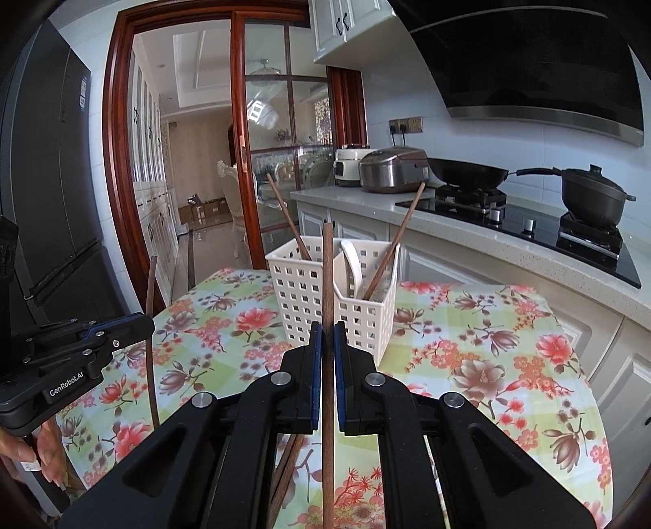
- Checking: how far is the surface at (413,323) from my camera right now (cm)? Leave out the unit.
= 39.1
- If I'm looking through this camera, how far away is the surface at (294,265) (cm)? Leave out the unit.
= 29.1
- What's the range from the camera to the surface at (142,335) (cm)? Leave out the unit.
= 14.6
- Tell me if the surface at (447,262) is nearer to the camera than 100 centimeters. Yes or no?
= Yes.
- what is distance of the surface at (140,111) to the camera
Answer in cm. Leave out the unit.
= 138.0
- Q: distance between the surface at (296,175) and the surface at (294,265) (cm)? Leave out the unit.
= 141.3
